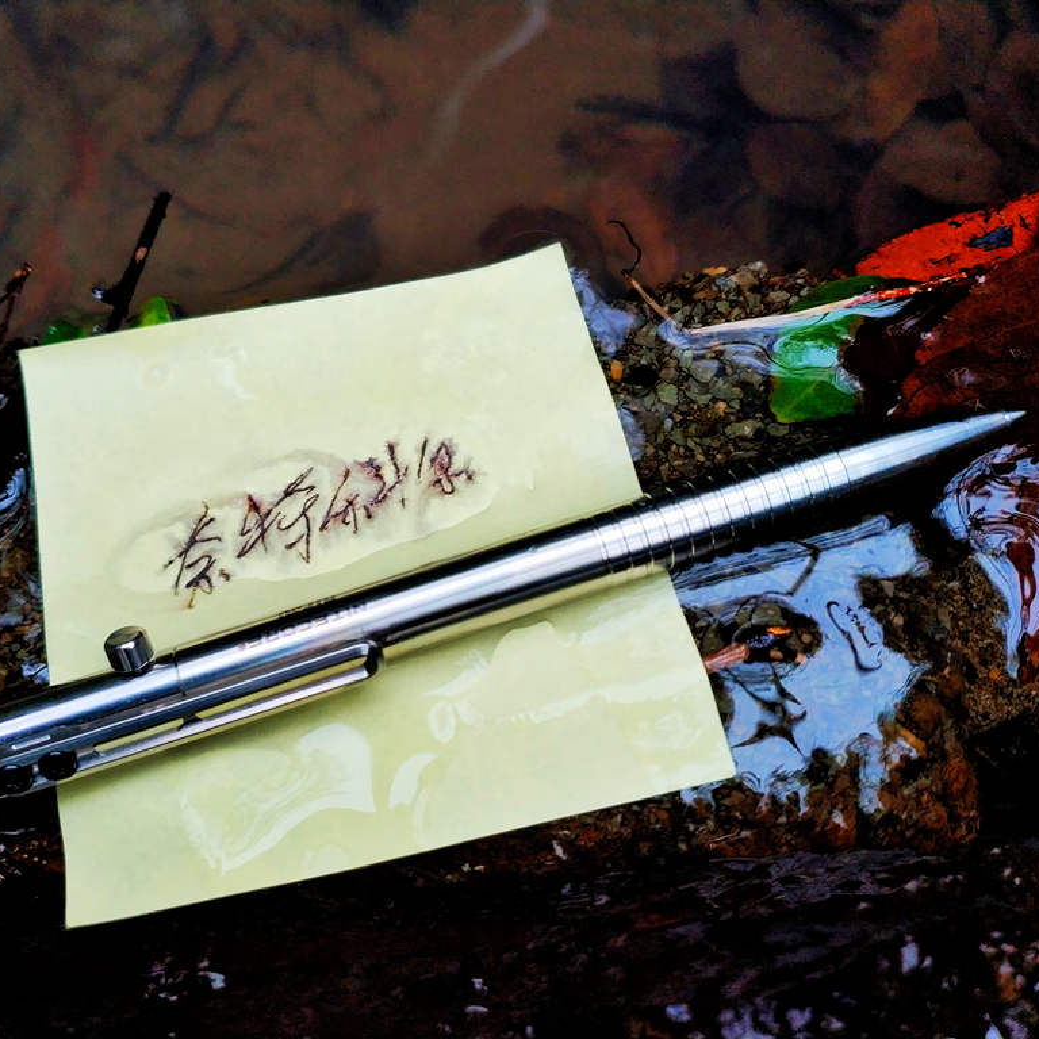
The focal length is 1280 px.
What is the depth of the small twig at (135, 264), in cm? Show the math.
Endpoints: (159, 191), (106, 332)
Real size ≈ 2.1 cm
Size in pixels = √((159 − 106)² + (332 − 191)²) = 151 px
Depth = focal length × real size ÷ size in pixels = 1280 × 2.1 ÷ 151 = 17.8 cm
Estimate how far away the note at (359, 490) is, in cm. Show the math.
Endpoints: (59, 825), (714, 698)
Real size ≈ 8.2 cm
Size in pixels = √((714 − 59)² + (825 − 698)²) = 667 px
Depth = focal length × real size ÷ size in pixels = 1280 × 8.2 ÷ 667 = 15.7 cm
